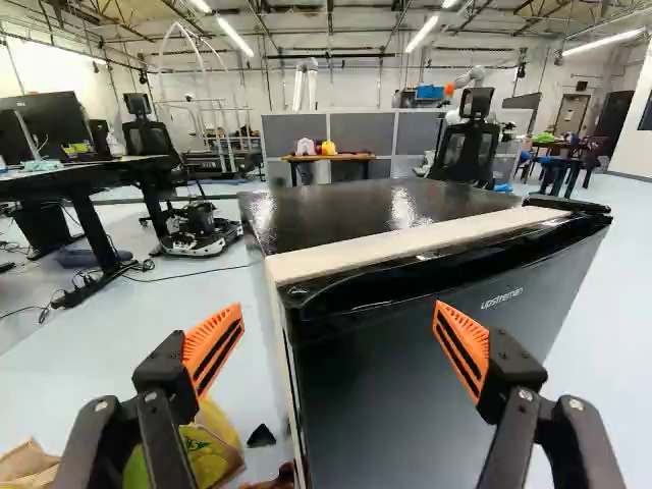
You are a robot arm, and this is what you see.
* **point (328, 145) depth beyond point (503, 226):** 90.3 inches
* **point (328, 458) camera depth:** 9.4 inches
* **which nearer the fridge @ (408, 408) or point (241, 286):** the fridge @ (408, 408)
